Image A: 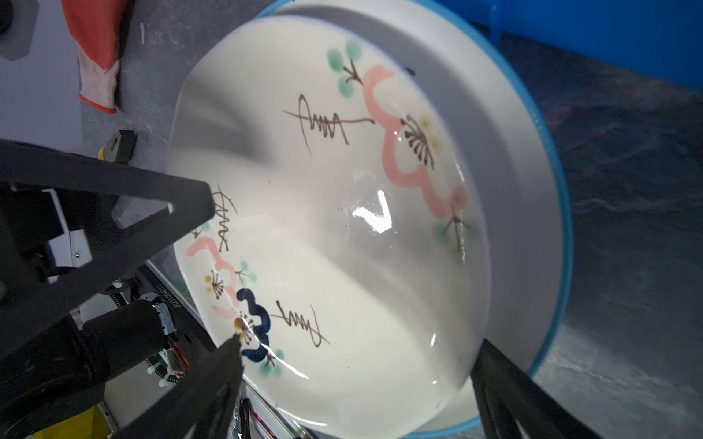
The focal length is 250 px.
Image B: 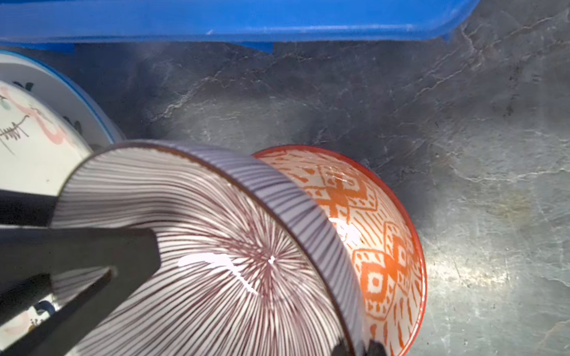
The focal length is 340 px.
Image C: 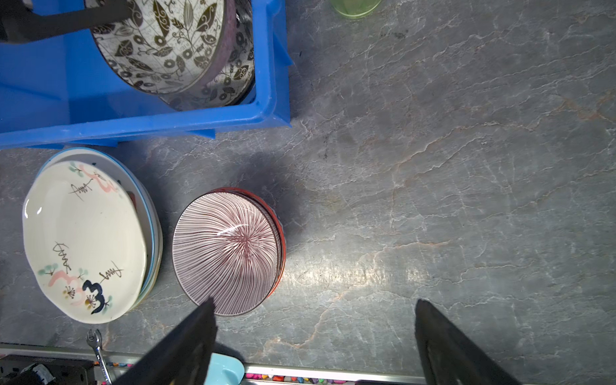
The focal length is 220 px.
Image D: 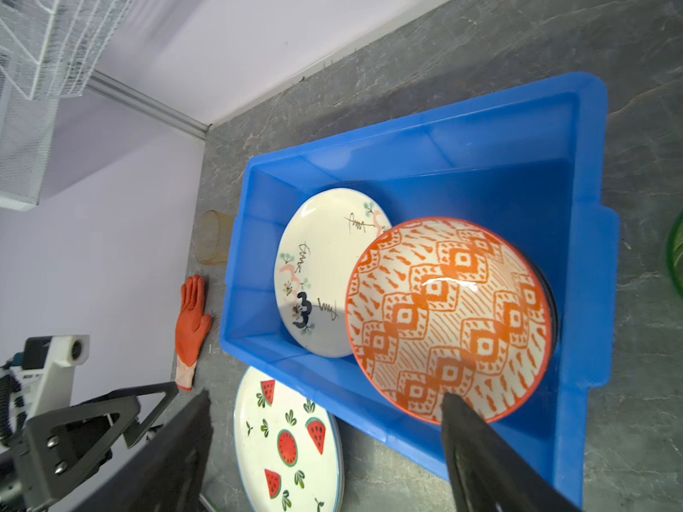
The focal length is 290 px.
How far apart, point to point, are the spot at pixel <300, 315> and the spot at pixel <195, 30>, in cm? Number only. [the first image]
22.4
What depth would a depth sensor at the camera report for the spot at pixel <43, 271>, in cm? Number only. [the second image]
11.4
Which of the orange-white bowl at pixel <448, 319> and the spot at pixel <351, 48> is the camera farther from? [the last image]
spot at pixel <351, 48>
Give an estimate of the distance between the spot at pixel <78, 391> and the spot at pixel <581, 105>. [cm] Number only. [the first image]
39.6
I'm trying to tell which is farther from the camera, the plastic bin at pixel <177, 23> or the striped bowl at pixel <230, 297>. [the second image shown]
striped bowl
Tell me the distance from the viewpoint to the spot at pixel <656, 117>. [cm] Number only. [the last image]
22.5
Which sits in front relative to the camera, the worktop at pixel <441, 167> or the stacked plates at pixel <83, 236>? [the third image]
worktop
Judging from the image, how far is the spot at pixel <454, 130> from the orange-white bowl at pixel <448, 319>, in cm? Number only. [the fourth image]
13.8
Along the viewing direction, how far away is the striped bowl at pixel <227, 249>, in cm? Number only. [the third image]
26.2
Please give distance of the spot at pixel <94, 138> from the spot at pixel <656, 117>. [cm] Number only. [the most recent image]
87.3
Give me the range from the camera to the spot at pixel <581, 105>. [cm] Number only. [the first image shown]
9.7
